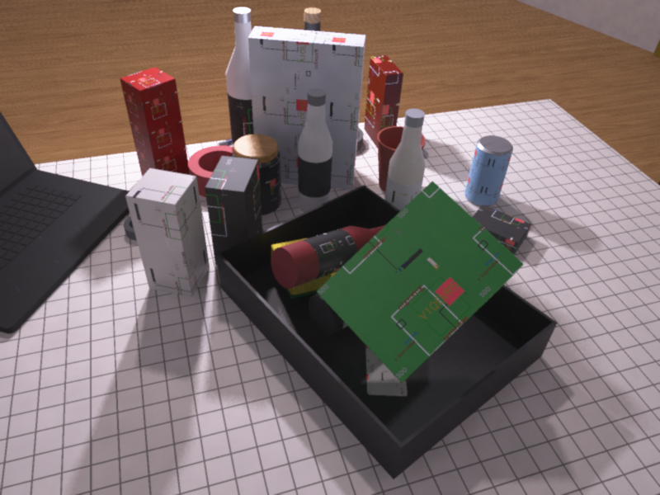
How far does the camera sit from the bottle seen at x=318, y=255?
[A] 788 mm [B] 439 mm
[A]
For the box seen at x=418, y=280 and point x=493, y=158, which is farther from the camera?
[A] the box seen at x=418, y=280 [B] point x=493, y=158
[B]
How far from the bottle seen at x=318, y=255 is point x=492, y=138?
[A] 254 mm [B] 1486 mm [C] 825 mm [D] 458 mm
[D]
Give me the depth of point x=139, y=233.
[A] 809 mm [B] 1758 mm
[A]
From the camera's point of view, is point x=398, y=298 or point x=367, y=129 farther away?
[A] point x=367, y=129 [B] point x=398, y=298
[A]
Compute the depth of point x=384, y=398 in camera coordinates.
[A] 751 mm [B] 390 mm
[A]
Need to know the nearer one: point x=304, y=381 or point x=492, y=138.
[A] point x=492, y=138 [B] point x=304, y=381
[B]
